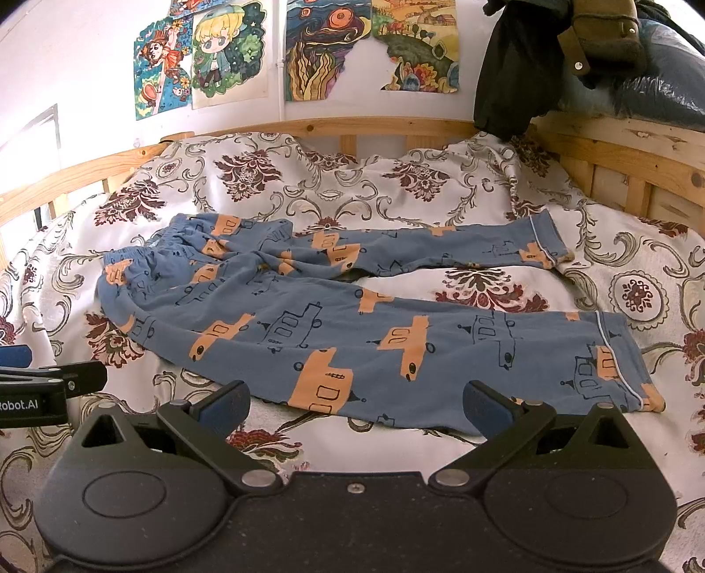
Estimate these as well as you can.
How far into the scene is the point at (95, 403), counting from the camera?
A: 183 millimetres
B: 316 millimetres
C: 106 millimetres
A
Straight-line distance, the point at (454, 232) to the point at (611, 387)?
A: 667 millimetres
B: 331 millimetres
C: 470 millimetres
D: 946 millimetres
B
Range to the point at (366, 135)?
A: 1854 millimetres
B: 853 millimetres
B
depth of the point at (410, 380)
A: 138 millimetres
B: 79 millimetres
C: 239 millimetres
C
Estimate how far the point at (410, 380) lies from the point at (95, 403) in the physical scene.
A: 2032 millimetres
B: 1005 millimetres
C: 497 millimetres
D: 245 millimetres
D
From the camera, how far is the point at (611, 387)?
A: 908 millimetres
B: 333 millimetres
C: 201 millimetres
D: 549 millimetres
C
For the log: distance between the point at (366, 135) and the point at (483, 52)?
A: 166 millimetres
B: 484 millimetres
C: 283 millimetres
B
